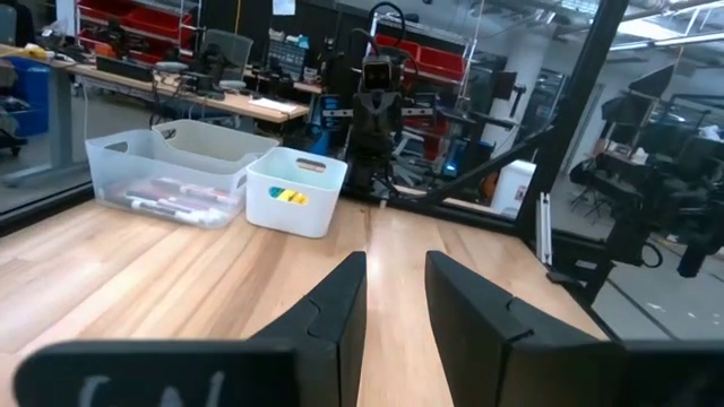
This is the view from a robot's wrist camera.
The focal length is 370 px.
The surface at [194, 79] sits 191 centimetres from the camera.
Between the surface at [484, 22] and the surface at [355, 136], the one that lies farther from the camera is the surface at [484, 22].
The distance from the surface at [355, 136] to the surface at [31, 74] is 333 centimetres.
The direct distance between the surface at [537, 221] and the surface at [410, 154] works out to 340 centimetres.
